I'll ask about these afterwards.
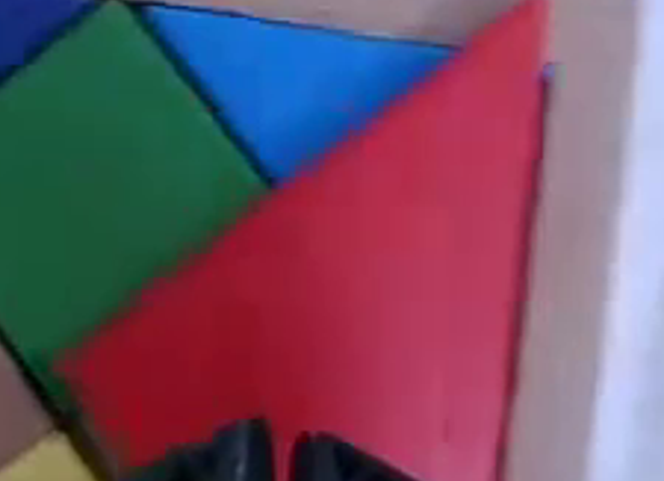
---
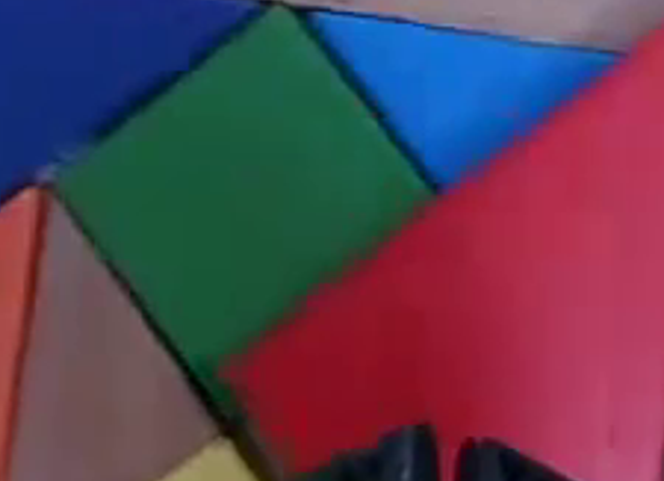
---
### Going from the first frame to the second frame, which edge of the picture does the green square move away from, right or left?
left

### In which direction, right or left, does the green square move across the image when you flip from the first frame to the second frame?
right

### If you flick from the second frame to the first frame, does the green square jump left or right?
left

